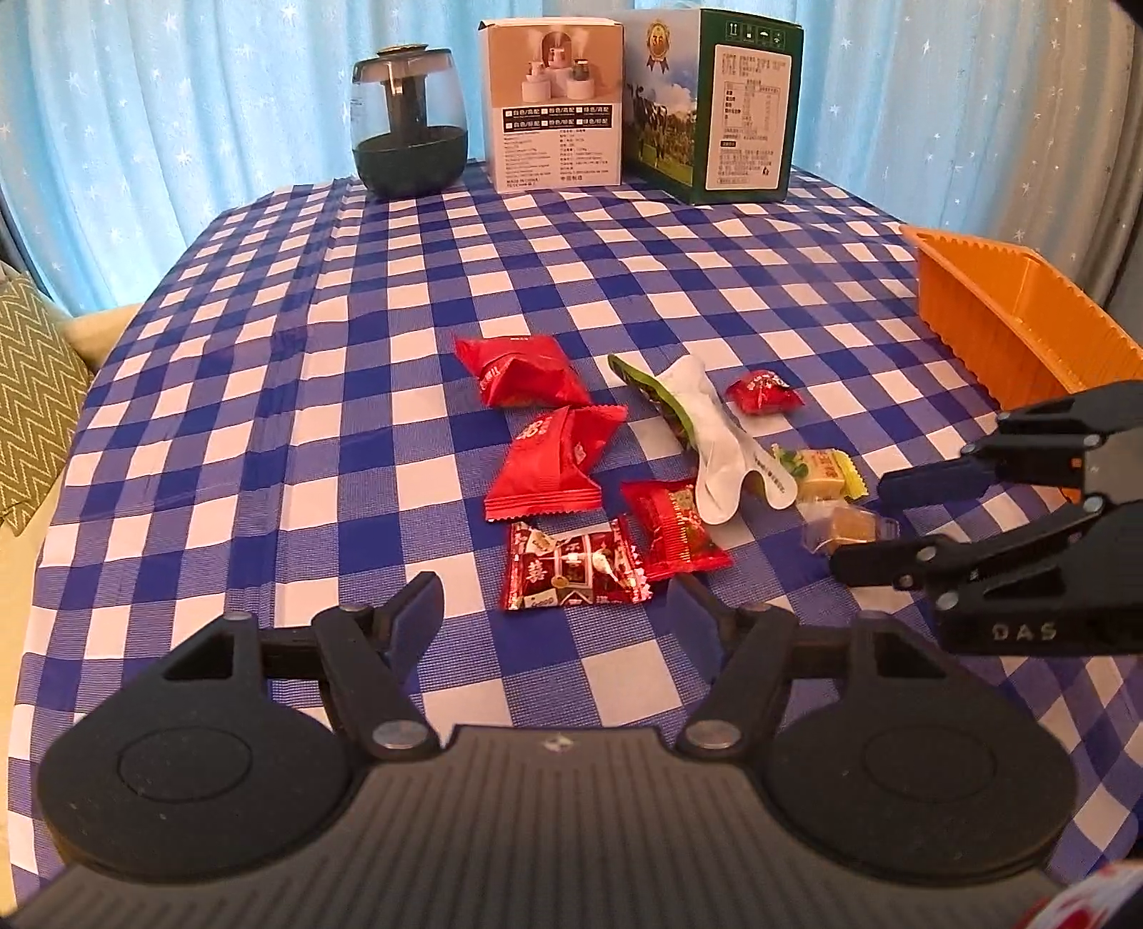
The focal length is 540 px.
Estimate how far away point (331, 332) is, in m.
0.32
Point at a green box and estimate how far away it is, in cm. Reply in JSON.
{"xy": [712, 82], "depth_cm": 39.0}
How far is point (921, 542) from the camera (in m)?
0.16
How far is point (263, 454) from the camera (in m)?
0.25
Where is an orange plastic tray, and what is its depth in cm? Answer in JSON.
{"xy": [970, 301], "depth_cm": 27.0}
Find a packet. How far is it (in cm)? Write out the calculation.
Pixel: (518, 369)
Edges: (520, 336), (523, 405)
Size in pixels = sqrt((523 - 520)^2 + (405 - 336)^2) = 69 px
Real size: about 3.4 cm
Distance from the camera = focal length * real size / size in pixels = 540 * 3.4 / 69 = 26.6 cm
